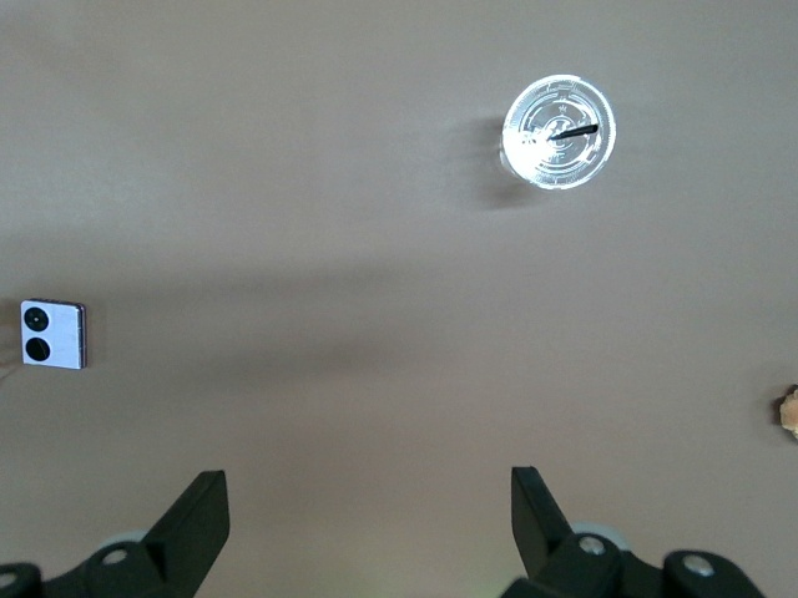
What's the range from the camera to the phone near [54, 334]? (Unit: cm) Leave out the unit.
60.6

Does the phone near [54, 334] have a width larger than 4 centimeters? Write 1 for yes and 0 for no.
1

